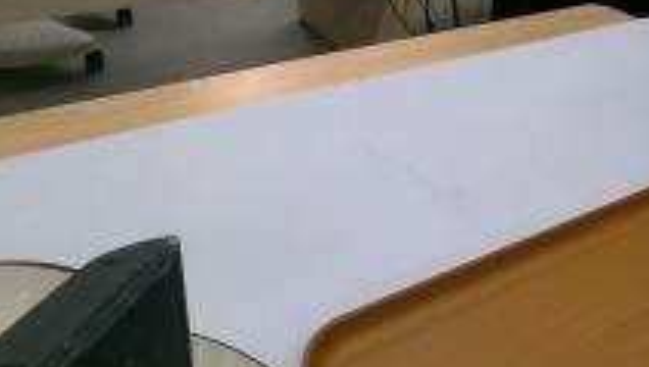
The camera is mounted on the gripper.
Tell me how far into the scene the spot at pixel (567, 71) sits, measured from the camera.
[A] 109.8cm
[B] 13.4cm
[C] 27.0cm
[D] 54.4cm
D
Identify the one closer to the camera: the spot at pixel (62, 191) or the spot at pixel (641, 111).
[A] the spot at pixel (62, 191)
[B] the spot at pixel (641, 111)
A
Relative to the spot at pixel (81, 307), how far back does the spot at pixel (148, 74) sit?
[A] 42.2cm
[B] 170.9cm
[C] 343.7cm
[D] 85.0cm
B
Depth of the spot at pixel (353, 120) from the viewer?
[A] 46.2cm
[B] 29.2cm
A
